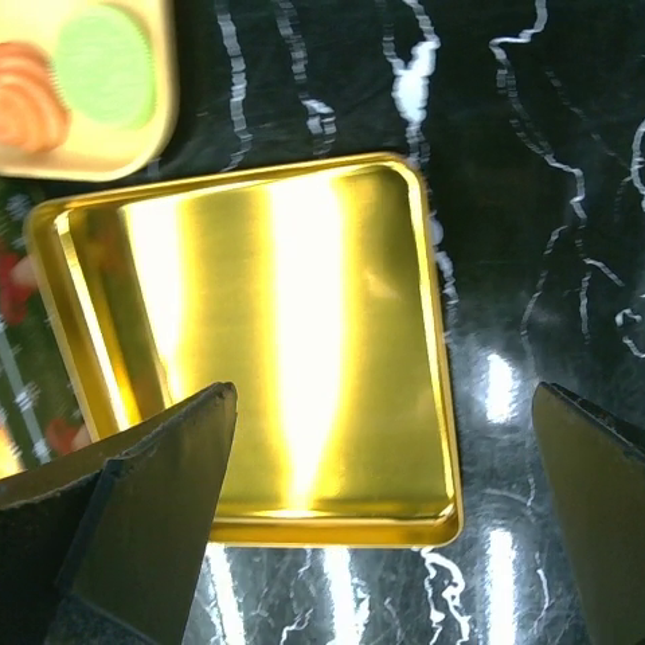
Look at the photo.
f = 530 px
Between the orange cookie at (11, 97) and the image centre, which has the smaller pixel x-coordinate, the centre or the object? Return JSON.
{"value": "the object"}
With the camera turning leftward, would whatever is at the centre of the current view leave the shot later or earlier than the orange cookie? Return JSON.
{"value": "earlier"}
